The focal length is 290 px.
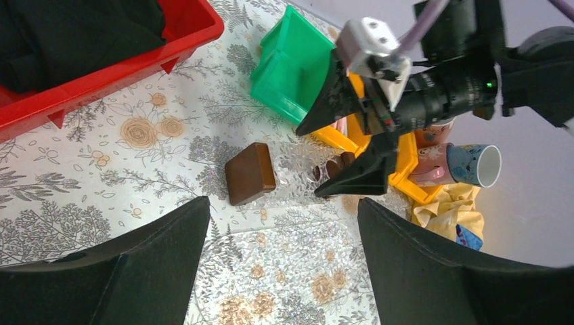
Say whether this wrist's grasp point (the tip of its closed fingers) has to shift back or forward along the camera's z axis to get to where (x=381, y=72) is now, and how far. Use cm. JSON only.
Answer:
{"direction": "forward", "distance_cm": 7.7}

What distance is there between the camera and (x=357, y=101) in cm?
33.0

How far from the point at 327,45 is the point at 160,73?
1.000 feet

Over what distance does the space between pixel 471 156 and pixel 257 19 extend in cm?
47.8

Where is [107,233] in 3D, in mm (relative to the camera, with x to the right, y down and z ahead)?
(-177, 67, 282)

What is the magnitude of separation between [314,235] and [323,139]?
165mm

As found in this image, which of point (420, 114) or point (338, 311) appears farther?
point (338, 311)

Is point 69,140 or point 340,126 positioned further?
point 340,126

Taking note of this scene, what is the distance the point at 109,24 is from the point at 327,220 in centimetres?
38.7

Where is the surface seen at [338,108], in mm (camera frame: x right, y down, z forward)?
(60, -69, 355)

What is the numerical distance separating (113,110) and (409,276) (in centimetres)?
34.9

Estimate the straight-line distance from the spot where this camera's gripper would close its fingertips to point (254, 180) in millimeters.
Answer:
194

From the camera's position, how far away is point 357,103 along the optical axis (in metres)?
0.33

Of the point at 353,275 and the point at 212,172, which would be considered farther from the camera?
the point at 353,275

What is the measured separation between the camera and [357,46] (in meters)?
0.22

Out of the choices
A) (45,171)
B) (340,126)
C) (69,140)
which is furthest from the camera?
(340,126)

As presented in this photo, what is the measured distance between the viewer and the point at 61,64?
24.9 cm

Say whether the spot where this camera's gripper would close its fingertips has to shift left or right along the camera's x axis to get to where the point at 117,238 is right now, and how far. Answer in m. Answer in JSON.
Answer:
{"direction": "left", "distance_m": 0.052}

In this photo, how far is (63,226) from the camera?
263 mm

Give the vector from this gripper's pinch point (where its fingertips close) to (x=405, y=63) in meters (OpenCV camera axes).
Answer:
(0.093, -0.098, 0.075)

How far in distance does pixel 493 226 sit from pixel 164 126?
0.81 meters

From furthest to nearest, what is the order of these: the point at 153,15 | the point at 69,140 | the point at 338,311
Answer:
the point at 338,311, the point at 153,15, the point at 69,140

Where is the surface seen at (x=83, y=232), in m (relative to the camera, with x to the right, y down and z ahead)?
(-0.192, 0.063, 0.270)

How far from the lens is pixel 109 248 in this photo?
0.08 m

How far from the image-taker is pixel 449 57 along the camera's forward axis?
273 millimetres

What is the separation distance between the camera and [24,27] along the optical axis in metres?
0.25

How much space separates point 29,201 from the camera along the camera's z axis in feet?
0.83
